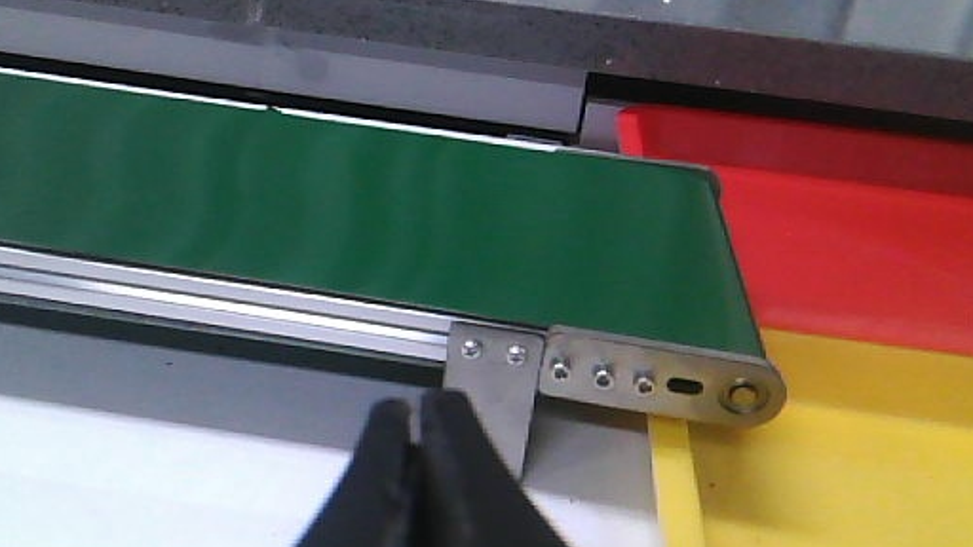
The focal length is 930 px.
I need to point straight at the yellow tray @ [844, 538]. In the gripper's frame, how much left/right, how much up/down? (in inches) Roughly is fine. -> 6 inches right / 6 inches down
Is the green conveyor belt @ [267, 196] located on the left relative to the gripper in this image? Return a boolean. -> true
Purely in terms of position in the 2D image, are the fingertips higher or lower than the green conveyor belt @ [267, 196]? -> lower
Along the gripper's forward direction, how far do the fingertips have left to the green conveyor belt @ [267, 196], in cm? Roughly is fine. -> approximately 27 centimetres
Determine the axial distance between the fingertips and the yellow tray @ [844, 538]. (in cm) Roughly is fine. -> approximately 18 centimetres
